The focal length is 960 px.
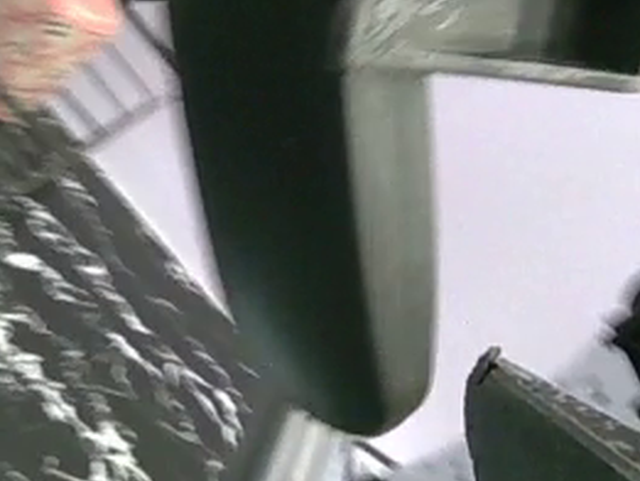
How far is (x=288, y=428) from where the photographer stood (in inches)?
35.13

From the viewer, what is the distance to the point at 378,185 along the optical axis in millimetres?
196

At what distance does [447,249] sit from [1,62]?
1.465ft

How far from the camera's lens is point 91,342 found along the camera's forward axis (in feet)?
2.387

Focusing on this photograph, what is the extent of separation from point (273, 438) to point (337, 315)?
0.670m

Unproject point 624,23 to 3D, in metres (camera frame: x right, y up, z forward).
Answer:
(0.063, 0.046, 0.212)

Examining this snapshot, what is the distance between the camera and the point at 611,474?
0.103 meters

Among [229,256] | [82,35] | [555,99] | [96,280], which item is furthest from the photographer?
[555,99]

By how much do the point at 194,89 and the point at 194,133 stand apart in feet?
0.036

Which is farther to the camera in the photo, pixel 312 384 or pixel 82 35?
pixel 82 35

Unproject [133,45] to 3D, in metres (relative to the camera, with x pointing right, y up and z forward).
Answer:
(-0.176, 0.183, 0.888)

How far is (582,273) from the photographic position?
913 mm

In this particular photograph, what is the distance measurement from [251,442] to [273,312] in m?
0.626

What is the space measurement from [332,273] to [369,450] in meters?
0.815

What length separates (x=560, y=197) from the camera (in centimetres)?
88.8

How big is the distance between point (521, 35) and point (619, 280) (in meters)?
0.744

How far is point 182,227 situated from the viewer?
0.930 m

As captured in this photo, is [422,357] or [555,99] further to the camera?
[555,99]

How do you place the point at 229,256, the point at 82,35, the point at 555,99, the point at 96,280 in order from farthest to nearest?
the point at 555,99 → the point at 96,280 → the point at 82,35 → the point at 229,256

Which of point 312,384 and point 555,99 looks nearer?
point 312,384

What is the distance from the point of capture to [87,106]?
91.2cm

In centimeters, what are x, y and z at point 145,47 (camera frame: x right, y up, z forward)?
(-16.5, 18.1, 88.7)

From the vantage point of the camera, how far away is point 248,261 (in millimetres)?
221
